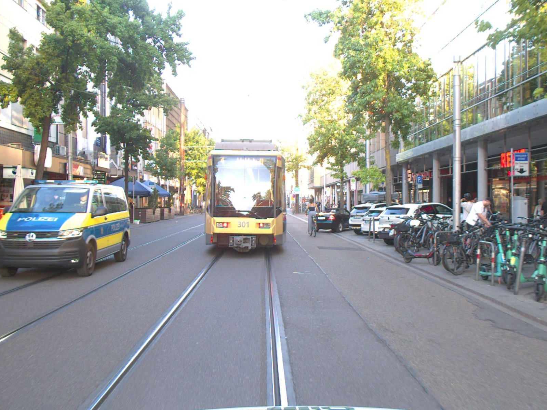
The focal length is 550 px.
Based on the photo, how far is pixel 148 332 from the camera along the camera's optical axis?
6794 millimetres

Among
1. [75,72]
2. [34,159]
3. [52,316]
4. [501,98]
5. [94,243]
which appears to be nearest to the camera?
[52,316]

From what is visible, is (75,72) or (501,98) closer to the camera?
(501,98)

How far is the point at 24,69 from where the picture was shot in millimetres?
21369

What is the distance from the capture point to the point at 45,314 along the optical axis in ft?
25.8

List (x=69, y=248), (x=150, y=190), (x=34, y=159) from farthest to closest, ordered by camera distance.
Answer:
(x=150, y=190)
(x=34, y=159)
(x=69, y=248)

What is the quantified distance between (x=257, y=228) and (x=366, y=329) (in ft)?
28.3

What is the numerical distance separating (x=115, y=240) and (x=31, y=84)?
11.3 m

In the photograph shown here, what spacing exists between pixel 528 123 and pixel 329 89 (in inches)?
799

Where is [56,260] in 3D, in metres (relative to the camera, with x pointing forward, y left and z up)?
(11.24, 4.39, -1.06)

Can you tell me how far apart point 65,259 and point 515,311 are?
8.47 metres

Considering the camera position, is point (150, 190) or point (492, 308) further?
point (150, 190)

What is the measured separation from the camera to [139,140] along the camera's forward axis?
3885 cm

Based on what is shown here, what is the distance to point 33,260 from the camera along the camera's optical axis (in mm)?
11163

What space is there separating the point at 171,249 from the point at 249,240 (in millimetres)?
4328

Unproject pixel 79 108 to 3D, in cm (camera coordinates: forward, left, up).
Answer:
(2593, 909, 431)

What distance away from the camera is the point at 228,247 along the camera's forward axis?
1778 centimetres

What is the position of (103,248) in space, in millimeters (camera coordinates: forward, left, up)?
(12642, 3874, -944)

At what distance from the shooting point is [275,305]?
8.53 meters

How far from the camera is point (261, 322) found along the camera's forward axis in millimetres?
7315

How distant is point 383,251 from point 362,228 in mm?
7198

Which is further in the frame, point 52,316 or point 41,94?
point 41,94

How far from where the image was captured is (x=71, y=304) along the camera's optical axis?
872 centimetres
